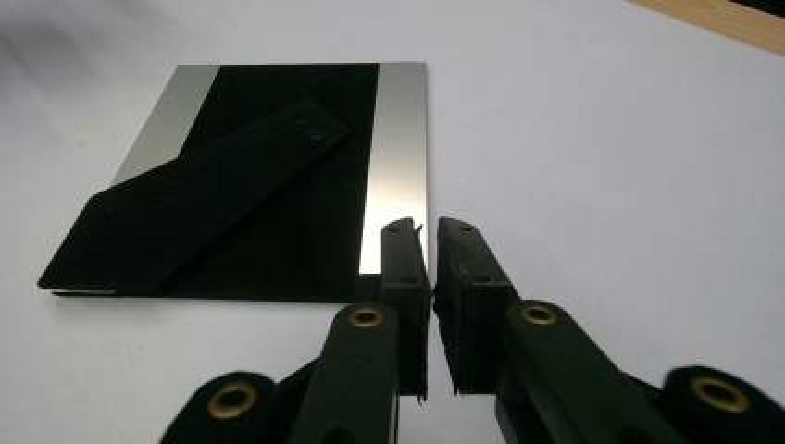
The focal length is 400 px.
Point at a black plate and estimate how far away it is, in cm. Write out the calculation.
Pixel: (278, 167)
Opposite edges: (70, 291), (298, 102)
Span in pixels = √((298 − 70)² + (291 − 102)²) = 296 px
Physical span ≈ 13.8 cm
Depth = focal length × physical span / span in pixels = 400 × 13.8 / 296 = 18.6 cm
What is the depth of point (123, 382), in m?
0.149
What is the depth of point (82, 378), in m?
0.150
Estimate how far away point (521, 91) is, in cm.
23.5
